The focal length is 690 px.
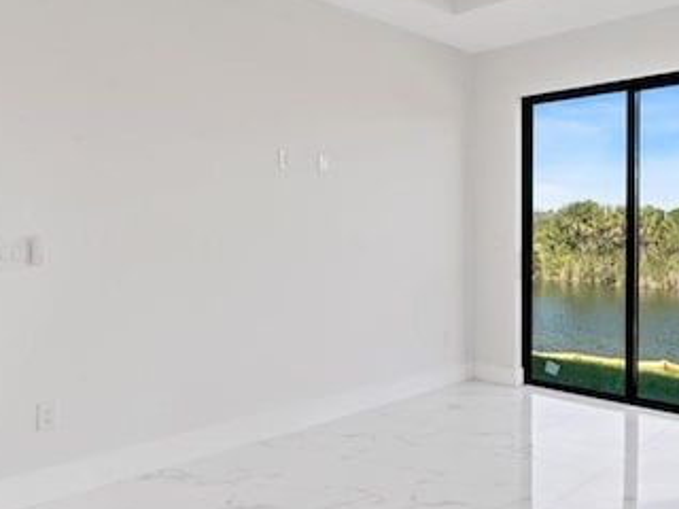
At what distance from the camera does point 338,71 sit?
15.2ft

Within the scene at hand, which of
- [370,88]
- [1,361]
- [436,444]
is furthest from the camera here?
[370,88]

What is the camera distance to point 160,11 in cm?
376

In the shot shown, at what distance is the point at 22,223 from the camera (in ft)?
11.0

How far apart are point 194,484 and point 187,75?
7.04ft

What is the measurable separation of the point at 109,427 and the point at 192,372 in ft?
1.66

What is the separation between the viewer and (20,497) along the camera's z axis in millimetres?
3344

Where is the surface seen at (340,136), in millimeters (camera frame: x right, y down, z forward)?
(22, -796, 4668)

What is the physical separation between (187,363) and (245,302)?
485 mm

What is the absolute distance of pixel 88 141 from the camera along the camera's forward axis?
11.6 ft

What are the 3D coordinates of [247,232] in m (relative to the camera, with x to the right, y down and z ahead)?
(-0.53, -0.13, 4.18)

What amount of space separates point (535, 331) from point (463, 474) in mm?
2131

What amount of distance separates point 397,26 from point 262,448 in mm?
3038

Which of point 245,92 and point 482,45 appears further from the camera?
point 482,45

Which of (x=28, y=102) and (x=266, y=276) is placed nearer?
(x=28, y=102)

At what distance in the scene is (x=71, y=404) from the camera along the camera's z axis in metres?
3.53

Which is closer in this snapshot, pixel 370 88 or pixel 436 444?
pixel 436 444

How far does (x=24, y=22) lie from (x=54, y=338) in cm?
146

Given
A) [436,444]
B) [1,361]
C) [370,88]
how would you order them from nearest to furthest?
[1,361] → [436,444] → [370,88]

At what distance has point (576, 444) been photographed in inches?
154

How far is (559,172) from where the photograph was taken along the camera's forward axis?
17.0 ft

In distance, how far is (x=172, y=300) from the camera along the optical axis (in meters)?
3.88

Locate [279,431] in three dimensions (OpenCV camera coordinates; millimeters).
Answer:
(-349, 1077, 4312)
